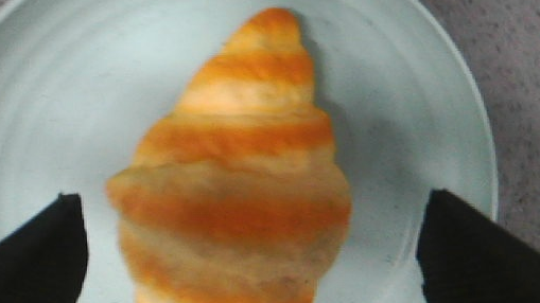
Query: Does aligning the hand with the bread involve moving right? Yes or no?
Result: No.
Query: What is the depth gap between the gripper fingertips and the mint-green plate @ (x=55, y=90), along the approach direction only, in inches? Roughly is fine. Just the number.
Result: 3
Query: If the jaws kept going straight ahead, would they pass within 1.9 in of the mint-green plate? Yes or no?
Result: No.
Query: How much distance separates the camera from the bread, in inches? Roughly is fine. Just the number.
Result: 7
